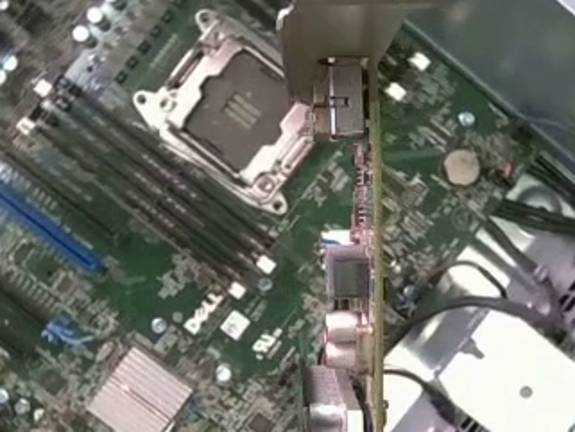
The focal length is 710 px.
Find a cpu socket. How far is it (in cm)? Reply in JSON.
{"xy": [224, 117], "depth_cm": 38.3}
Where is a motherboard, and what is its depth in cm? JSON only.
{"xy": [81, 239], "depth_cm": 38.6}
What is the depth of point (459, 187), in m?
0.391
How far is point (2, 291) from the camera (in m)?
0.384
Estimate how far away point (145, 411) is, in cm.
38.3
